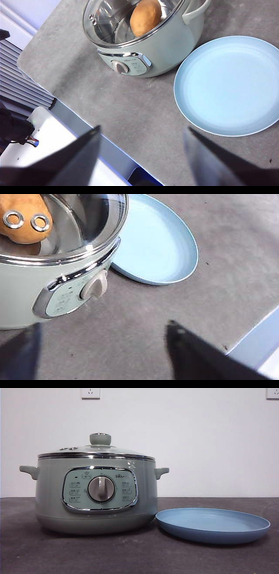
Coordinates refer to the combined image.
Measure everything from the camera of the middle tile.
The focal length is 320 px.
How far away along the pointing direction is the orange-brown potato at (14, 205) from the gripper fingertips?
Roughly 24.4 cm.
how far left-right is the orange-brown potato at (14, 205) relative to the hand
9.9 cm to the left, roughly.
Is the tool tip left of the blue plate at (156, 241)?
yes
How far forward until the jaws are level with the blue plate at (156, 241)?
42.5 cm more.
